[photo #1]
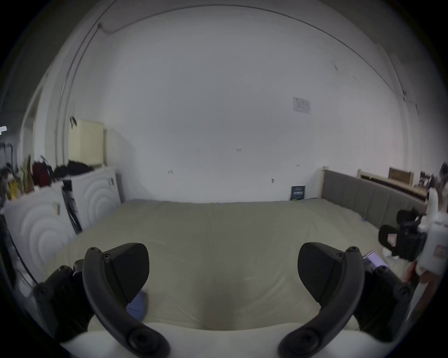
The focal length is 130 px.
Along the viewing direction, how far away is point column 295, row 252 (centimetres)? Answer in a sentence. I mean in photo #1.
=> Point column 295, row 252 is at a depth of 52.3 centimetres.
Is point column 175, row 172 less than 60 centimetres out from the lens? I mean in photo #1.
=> no
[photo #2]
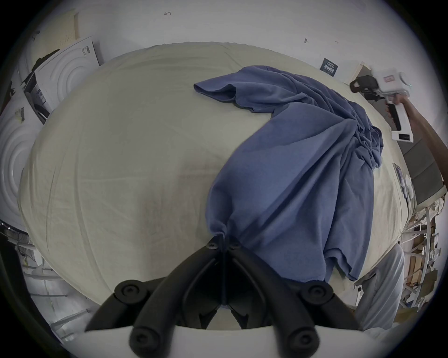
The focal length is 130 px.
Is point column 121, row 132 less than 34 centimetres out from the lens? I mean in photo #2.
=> yes
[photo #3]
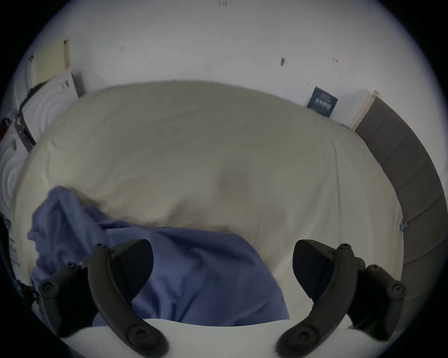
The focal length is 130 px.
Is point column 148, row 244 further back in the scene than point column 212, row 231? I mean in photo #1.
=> no
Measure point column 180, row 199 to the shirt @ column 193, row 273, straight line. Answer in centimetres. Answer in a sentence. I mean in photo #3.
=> The 3D distance between point column 180, row 199 and the shirt @ column 193, row 273 comes to 10.6 centimetres.
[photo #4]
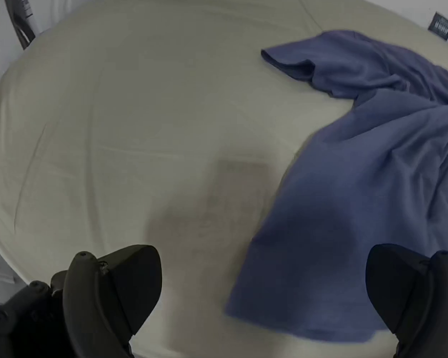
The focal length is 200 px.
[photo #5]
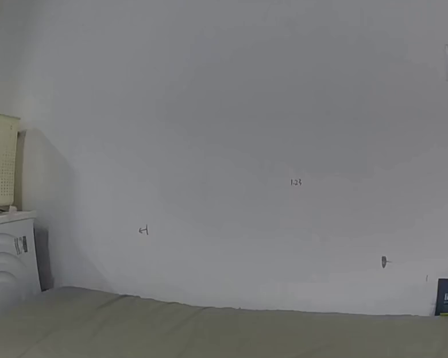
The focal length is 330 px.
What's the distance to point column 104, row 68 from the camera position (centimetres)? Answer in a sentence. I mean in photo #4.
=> In camera coordinates, point column 104, row 68 has a depth of 26.9 centimetres.
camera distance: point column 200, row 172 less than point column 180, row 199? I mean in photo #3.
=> no
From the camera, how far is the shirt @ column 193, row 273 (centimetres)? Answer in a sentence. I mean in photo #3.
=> Seen from the camera, the shirt @ column 193, row 273 lies at a depth of 13.2 centimetres.
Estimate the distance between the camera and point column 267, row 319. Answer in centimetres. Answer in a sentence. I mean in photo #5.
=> The image puts point column 267, row 319 at a depth of 102.2 centimetres.
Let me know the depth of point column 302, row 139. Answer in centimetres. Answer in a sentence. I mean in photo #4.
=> In camera coordinates, point column 302, row 139 has a depth of 19.5 centimetres.
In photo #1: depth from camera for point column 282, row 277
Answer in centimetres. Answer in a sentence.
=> Point column 282, row 277 sits 39.6 centimetres from the camera.
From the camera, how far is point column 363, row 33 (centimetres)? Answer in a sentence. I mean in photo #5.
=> Looking through the camera, point column 363, row 33 is about 115.2 centimetres away.
